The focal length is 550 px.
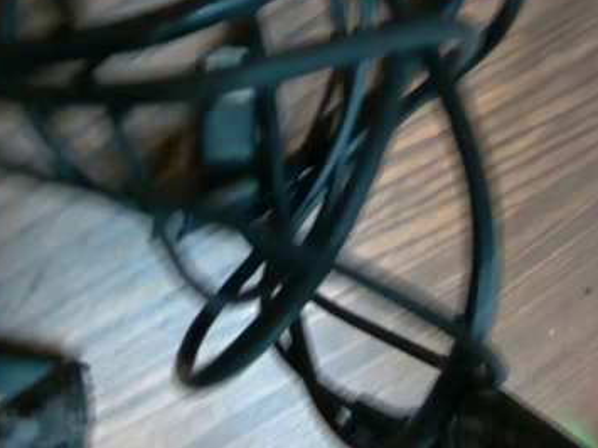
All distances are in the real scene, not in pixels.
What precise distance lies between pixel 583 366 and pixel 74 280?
0.265 m

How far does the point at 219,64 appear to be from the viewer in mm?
127

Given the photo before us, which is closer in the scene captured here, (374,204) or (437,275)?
(374,204)

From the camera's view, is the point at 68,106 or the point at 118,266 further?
the point at 118,266

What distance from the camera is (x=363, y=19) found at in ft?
0.439

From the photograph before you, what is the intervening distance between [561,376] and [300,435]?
0.506 ft

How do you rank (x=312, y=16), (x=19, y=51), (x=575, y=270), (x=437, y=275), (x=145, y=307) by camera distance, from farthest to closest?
1. (x=575, y=270)
2. (x=437, y=275)
3. (x=145, y=307)
4. (x=312, y=16)
5. (x=19, y=51)

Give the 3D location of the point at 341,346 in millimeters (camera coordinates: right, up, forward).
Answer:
(15, -44, 200)

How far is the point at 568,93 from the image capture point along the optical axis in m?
0.185

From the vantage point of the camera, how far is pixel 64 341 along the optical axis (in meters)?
0.147

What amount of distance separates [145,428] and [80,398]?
3.75 inches

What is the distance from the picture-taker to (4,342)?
0.457ft

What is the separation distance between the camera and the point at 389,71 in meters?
0.125

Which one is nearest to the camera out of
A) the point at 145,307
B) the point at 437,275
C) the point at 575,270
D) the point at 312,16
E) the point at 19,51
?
the point at 19,51

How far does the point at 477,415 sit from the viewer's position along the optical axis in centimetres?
8.5

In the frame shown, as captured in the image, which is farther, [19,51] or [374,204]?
[374,204]

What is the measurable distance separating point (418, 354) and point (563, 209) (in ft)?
0.264

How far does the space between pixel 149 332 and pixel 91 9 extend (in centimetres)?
9.0

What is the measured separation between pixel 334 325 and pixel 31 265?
0.102 metres

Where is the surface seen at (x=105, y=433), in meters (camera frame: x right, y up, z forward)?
(-0.061, -0.065, 0.171)

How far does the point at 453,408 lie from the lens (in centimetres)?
9.7

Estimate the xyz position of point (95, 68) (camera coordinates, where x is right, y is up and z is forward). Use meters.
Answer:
(-0.044, 0.034, 0.115)

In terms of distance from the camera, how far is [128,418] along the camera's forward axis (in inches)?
6.78
